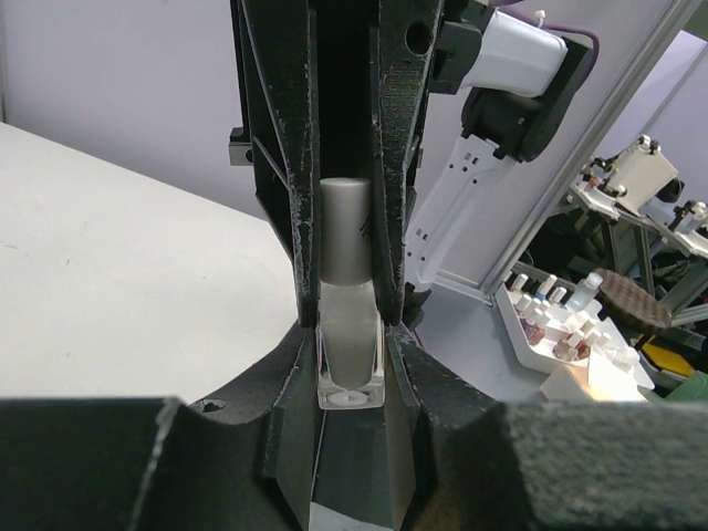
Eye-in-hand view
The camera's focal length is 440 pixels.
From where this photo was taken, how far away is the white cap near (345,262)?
About 0.121 m.
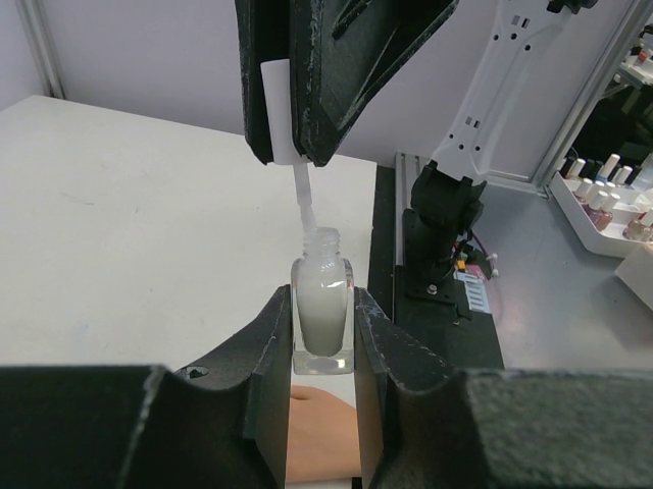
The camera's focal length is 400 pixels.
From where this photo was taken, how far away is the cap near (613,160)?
About 0.757 m.
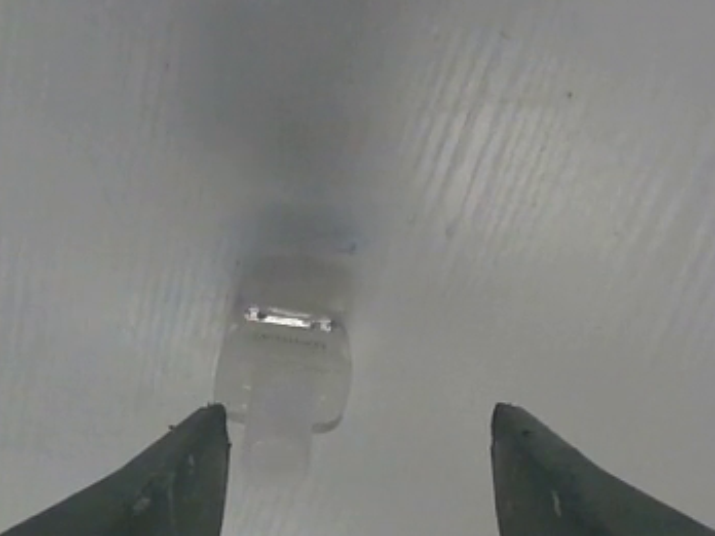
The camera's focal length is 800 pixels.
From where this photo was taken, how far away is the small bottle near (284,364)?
About 0.240 m.
